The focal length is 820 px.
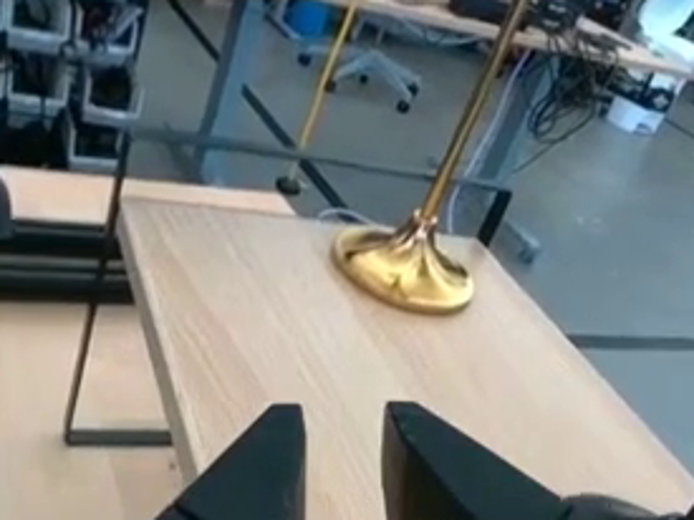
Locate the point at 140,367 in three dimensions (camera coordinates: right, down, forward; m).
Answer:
(-0.127, 0.066, 0.484)

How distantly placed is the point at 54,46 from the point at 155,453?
1.777m

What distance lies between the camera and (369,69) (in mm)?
4187

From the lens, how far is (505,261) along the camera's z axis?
9.562 ft

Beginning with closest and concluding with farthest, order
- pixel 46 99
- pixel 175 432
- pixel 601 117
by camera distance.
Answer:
1. pixel 175 432
2. pixel 46 99
3. pixel 601 117

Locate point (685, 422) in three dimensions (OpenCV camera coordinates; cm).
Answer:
(94.0, 46.1, 236.8)

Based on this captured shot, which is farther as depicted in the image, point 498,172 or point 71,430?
point 498,172

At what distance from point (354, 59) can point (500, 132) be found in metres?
1.416

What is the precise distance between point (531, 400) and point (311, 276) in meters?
0.104

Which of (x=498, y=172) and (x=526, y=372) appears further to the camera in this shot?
(x=498, y=172)

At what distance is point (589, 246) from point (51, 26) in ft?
7.214

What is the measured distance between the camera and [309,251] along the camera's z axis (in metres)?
0.375

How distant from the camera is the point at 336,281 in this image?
14.11 inches

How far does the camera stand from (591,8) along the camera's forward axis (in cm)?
292.9

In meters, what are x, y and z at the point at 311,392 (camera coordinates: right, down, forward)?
(-0.013, 0.046, 0.281)

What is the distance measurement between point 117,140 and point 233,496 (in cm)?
222.5

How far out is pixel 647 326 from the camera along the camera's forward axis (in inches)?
110.71

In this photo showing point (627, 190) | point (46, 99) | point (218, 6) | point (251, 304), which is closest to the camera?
point (251, 304)

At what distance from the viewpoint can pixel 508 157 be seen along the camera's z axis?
303.4 cm

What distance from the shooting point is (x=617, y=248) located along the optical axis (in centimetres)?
335.8

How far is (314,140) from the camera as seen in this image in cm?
332.4

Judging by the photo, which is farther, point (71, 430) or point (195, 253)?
point (71, 430)

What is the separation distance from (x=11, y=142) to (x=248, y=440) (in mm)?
2161
